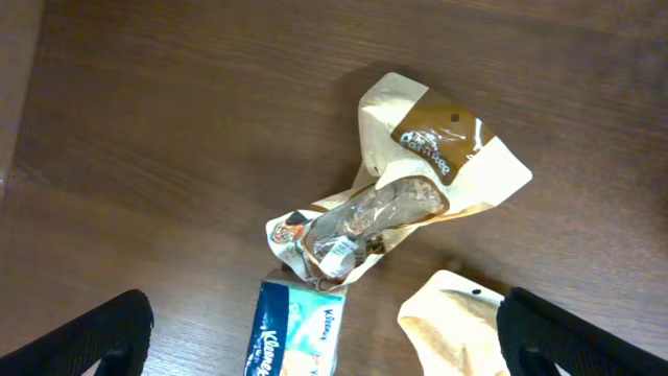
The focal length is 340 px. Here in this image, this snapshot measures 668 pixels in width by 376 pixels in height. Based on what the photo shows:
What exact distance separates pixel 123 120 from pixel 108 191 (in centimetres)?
7.9

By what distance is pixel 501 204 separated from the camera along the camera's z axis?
321 mm

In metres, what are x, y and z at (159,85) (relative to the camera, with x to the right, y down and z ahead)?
(-0.189, -0.112, 0.363)

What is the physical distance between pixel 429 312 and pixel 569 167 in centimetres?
18.9

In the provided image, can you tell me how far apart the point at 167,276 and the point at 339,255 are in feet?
0.65

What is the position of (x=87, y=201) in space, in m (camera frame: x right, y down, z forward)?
(-0.273, 0.013, 0.370)

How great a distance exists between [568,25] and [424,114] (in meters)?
0.17

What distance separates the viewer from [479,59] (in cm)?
32.5

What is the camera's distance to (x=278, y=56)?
0.35 m

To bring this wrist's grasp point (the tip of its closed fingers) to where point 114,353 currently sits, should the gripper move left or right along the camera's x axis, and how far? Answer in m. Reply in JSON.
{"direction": "left", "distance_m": 0.051}

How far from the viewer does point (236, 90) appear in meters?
0.35

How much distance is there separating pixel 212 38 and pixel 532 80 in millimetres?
325

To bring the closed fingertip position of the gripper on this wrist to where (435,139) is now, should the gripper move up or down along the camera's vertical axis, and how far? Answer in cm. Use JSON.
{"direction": "up", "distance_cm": 7.6}

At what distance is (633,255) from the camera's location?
30.7cm

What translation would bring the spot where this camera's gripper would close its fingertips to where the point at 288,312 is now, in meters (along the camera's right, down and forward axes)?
(-0.038, 0.070, 0.189)

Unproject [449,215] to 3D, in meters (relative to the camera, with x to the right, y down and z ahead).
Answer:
(0.103, 0.024, 0.304)

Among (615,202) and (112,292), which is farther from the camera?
(112,292)

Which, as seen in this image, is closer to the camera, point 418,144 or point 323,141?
point 418,144

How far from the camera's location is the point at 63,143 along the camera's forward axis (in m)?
0.38

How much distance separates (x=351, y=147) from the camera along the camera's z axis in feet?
1.11

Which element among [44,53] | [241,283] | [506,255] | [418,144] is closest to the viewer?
[418,144]

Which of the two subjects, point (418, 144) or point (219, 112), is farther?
point (219, 112)

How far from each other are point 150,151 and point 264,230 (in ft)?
0.50

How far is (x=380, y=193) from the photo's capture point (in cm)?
28.1

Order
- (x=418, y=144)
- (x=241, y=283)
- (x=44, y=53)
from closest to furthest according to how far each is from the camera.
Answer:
(x=418, y=144)
(x=241, y=283)
(x=44, y=53)

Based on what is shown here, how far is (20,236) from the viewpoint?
379mm

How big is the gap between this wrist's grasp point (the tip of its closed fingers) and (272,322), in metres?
0.21
